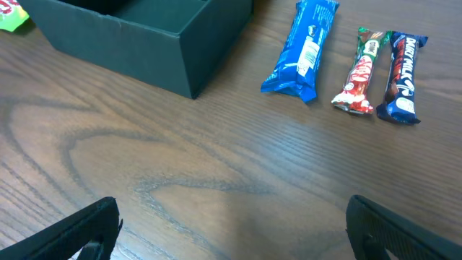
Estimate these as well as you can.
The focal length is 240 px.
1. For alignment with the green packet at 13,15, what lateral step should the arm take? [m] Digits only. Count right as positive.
-0.293
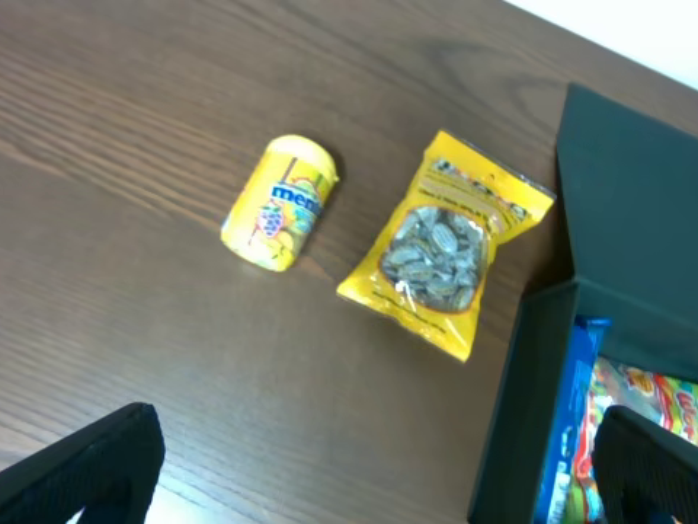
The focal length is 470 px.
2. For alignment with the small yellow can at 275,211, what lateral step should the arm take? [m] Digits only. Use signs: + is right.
-0.068
